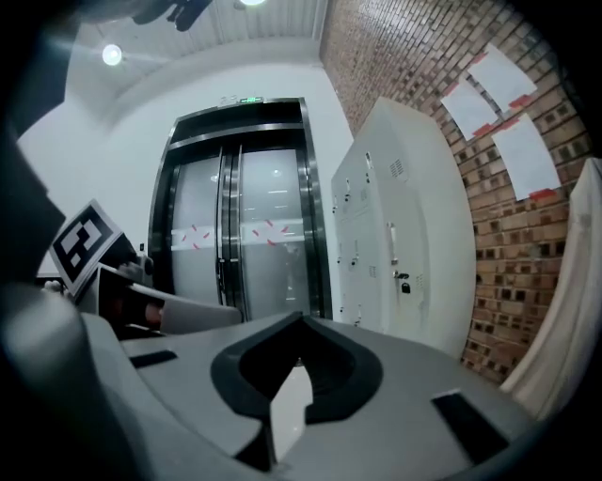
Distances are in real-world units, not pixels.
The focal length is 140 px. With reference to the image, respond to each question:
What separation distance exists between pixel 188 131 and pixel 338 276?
2.864m

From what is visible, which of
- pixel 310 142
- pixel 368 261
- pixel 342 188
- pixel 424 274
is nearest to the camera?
pixel 424 274

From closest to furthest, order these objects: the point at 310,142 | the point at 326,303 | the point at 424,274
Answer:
the point at 424,274, the point at 326,303, the point at 310,142

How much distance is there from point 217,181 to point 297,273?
1379 millimetres

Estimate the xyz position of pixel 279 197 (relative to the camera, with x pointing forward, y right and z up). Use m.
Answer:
(1.535, -0.236, 0.455)

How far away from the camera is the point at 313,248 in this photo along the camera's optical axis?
1471 mm

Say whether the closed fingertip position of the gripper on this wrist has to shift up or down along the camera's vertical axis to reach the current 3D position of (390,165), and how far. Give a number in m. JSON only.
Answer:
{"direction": "up", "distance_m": 0.372}

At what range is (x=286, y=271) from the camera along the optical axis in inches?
56.70

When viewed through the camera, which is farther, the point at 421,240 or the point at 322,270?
the point at 322,270

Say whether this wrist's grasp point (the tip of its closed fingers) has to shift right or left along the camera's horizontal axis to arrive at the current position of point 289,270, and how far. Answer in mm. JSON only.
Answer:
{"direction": "left", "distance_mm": 115}

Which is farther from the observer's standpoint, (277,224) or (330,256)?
(277,224)

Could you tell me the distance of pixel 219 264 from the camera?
1.313 metres

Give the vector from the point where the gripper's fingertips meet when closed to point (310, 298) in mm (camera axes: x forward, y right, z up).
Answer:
(1300, 109, -571)

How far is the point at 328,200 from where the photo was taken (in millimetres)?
1341

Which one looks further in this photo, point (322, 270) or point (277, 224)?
point (277, 224)

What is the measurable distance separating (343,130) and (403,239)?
1.745 m

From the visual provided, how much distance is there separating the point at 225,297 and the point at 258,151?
1758 millimetres

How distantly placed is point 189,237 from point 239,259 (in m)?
0.670

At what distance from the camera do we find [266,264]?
4.714ft

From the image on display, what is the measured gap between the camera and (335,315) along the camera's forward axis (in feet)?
3.959

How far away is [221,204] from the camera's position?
1.445m

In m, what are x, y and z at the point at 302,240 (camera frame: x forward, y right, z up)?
(1.492, 0.014, -0.017)

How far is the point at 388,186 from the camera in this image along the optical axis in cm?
55.8

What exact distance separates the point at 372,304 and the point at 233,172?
1860 millimetres

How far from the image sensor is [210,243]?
137.2 centimetres

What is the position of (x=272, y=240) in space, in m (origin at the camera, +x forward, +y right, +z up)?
(1.470, -0.302, -0.026)

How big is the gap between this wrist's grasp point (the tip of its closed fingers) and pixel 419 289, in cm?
55.7
